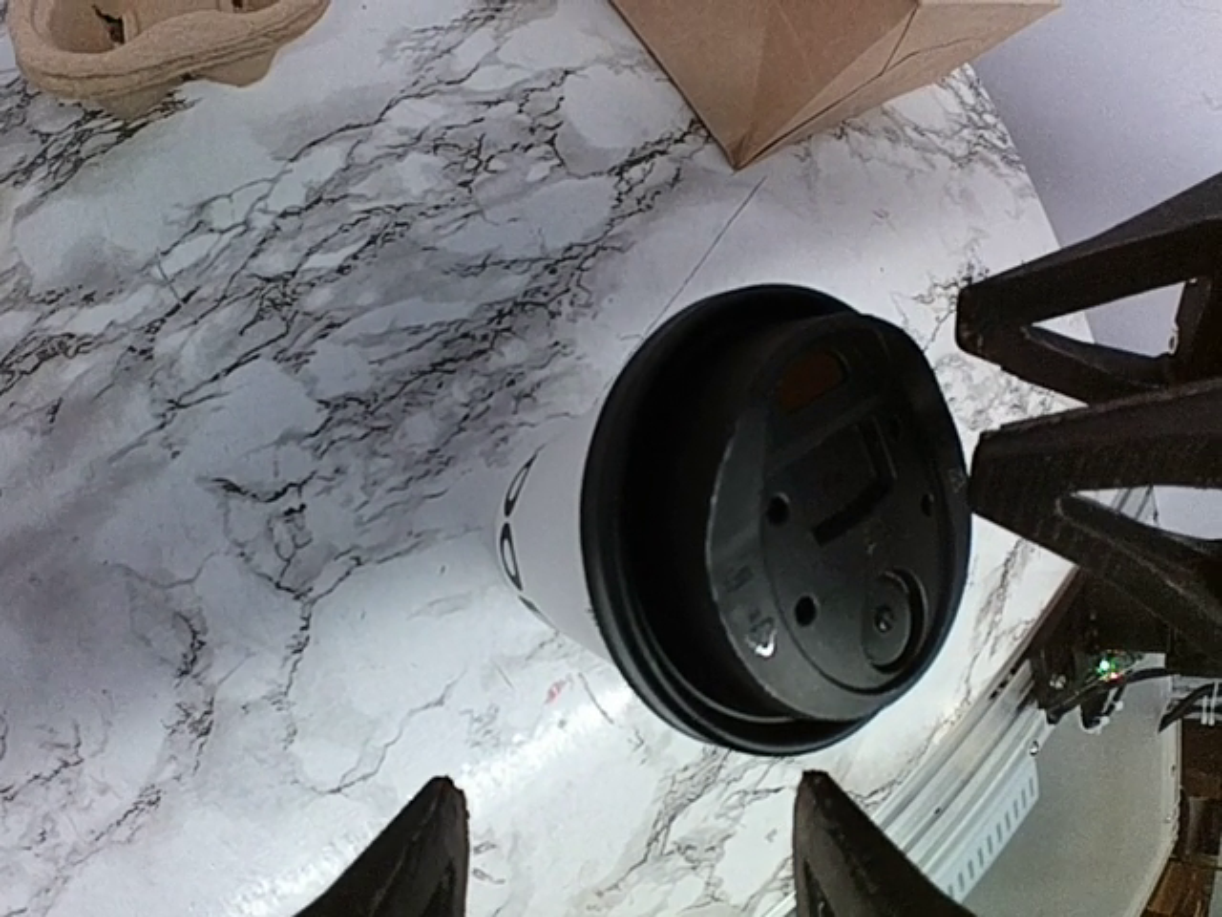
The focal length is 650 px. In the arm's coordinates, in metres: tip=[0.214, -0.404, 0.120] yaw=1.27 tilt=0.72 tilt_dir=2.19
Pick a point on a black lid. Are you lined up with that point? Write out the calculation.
Black lid: at (778, 524)
Where the gripper would land if it went straight down: (464, 684)
Error right in the image ≈ 0.020 m
Error up in the image ≈ 0.045 m
Image right, in the arm's axes = (cos(yaw), sin(yaw)) = (cos(1.27), sin(1.27)) = (0.296, 0.955)
Image up, in the arm's axes = (-sin(yaw), cos(yaw)) = (-0.955, 0.296)
Move = error right · image right + error up · image up = 0.020 · (0.296, 0.955) + 0.045 · (-0.955, 0.296) = (-0.037, 0.032) m
Target = tip + move = (0.214, -0.404) + (-0.037, 0.032) = (0.177, -0.372) m
Distance to move = √((-0.037)² + 0.032²) = 0.049 m
Lined up (within 0.02 m)? 0.049 ≥ 0.02, so no
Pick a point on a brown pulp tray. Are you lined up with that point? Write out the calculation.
Brown pulp tray: at (163, 48)
Where the gripper would land if it went straight down: (464, 684)
Error right in the image ≈ -0.107 m
Error up in the image ≈ 0.170 m
Image right, in the arm's axes = (cos(yaw), sin(yaw)) = (cos(1.27), sin(1.27)) = (0.296, 0.955)
Image up, in the arm's axes = (-sin(yaw), cos(yaw)) = (-0.955, 0.296)
Move = error right · image right + error up · image up = -0.107 · (0.296, 0.955) + 0.170 · (-0.955, 0.296) = (-0.194, -0.052) m
Target = tip + move = (0.214, -0.404) + (-0.194, -0.052) = (0.020, -0.456) m
Distance to move = √((-0.194)² + (-0.052)²) = 0.201 m
Lined up (within 0.02 m)? 0.201 ≥ 0.02, so no
